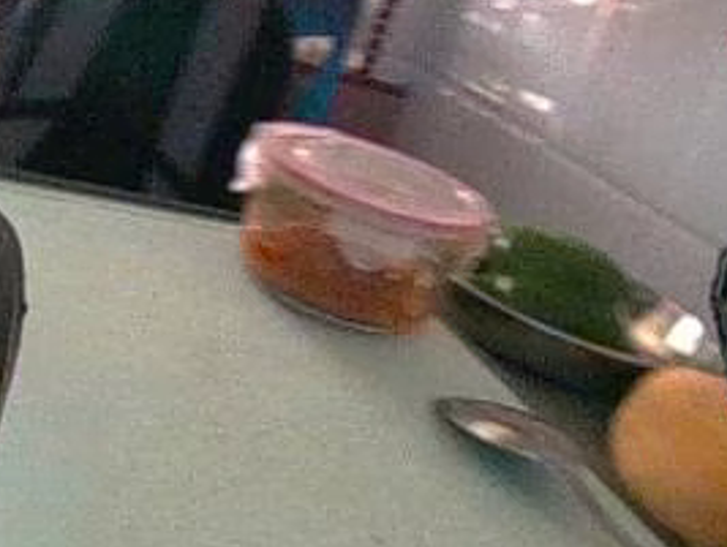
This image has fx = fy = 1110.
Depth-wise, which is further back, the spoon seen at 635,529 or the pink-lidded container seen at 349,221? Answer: The pink-lidded container.
